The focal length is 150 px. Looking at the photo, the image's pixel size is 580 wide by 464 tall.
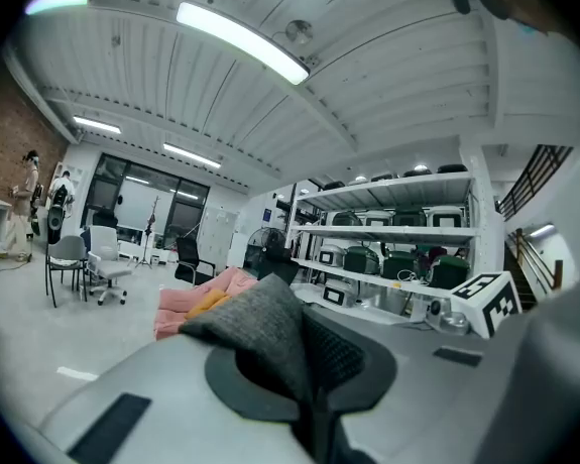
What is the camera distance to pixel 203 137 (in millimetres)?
2458

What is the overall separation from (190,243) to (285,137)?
2.426 metres

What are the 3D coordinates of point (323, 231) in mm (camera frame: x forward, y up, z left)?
(1800, 6, -399)

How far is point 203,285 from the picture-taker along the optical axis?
50.60 inches

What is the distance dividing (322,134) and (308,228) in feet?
5.027

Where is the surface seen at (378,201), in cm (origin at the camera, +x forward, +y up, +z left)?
(164.5, 37.1, -106.1)

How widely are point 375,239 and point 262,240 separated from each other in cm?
436.8

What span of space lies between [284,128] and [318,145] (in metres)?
0.645

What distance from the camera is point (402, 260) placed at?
109.5 centimetres

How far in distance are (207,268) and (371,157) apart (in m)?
4.857

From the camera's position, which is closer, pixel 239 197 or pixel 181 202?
pixel 181 202

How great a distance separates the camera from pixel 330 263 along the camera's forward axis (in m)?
1.717

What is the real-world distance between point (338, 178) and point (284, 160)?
5.169 meters

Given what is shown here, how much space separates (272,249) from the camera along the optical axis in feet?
6.305

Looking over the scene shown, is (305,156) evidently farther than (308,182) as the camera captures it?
No

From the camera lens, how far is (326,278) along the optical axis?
90.81 inches

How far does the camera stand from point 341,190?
1.641m

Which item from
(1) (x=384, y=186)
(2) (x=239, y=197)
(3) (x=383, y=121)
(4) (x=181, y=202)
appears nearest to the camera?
(1) (x=384, y=186)

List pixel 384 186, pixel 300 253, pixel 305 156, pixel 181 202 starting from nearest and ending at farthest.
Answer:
pixel 384 186, pixel 305 156, pixel 181 202, pixel 300 253

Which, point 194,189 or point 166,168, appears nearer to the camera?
point 166,168

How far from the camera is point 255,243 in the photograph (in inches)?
210.78

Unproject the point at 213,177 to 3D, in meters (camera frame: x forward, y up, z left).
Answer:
(4.419, 1.743, 2.438)

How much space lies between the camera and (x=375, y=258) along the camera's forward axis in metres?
1.384
